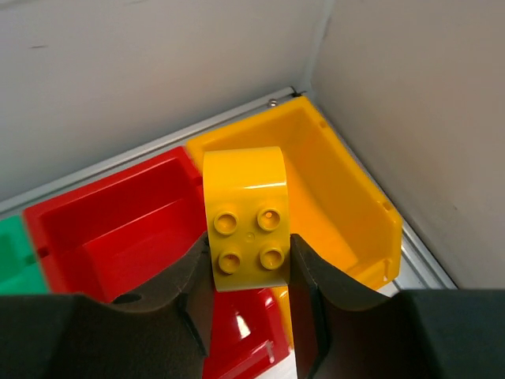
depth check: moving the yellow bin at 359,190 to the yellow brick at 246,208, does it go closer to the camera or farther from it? closer
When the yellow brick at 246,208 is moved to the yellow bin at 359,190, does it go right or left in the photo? right
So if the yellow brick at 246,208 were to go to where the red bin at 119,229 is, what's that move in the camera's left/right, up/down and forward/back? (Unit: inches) left: 4.8, then down: 1.1, then forward: 6.6
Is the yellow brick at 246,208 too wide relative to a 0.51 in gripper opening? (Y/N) Y
